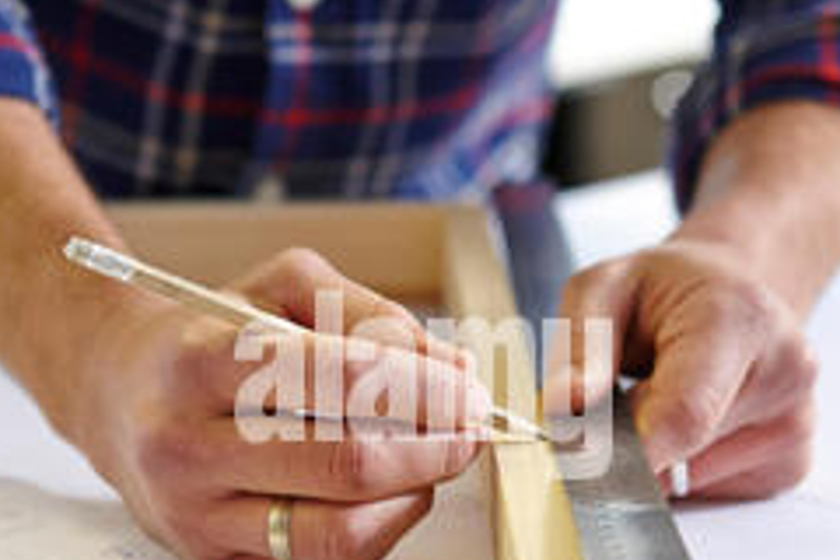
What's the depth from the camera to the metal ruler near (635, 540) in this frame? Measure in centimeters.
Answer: 76.5
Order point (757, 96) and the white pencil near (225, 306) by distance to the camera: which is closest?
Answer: white pencil near (225, 306)
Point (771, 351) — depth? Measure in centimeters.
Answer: 85.3
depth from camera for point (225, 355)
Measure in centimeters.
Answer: 77.8
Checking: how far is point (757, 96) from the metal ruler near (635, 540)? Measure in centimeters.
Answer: 31.6
